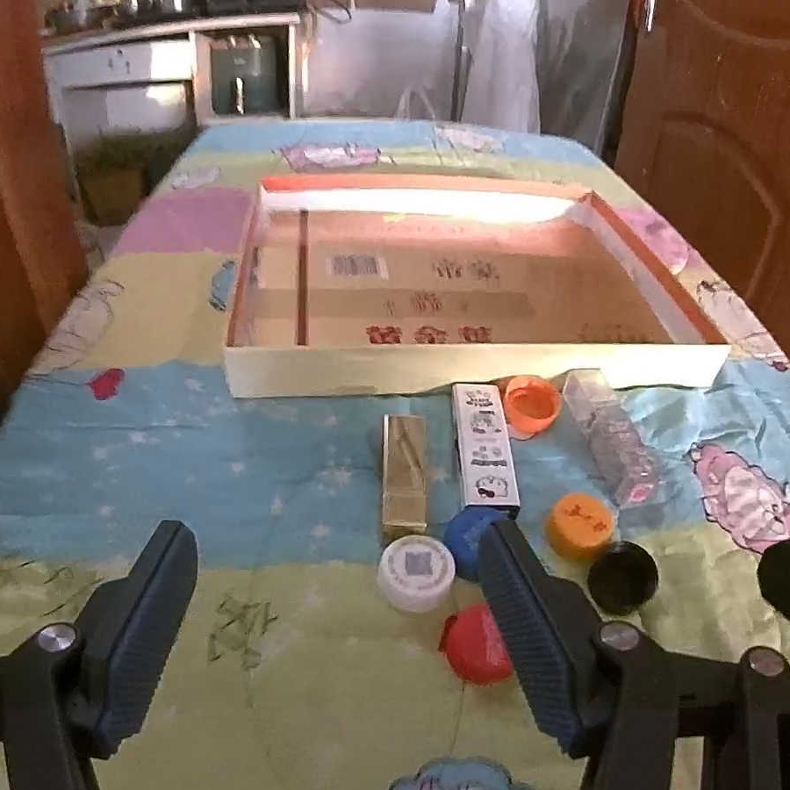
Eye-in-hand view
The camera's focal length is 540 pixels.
the yellow cap at pixel (582, 521)–the red cap at pixel (475, 649) distance: 3 inches.
width across the white cap at pixel (416, 565): 1 inch.
further back: the red cap at pixel (475, 649) or the yellow cap at pixel (582, 521): The yellow cap.
